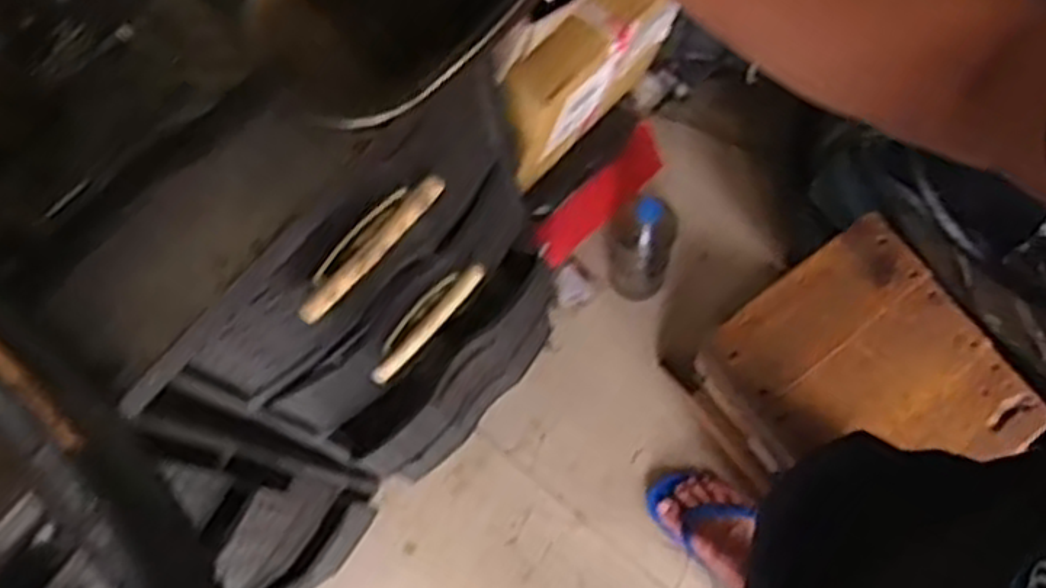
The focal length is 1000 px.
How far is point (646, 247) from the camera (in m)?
1.356
